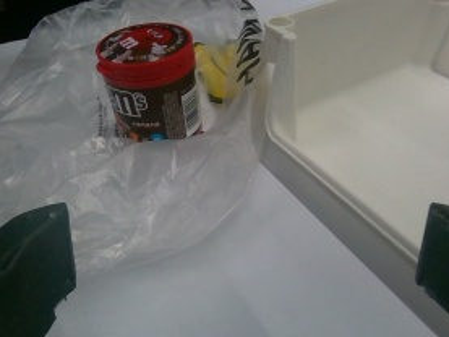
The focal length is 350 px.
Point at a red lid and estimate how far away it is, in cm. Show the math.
Pixel: (148, 72)
Edge pixels: (100, 59), (192, 51)
Size in pixels = √((192 − 100)² + (59 − 51)²) = 92 px
True size ≈ 5.8 cm
Depth = focal length × true size ÷ size in pixels = 350 × 5.8 ÷ 92 = 22.1 cm
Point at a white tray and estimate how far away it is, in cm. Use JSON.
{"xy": [359, 122], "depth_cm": 27.3}
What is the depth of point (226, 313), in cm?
17.7
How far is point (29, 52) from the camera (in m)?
0.352
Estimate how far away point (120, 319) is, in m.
0.177
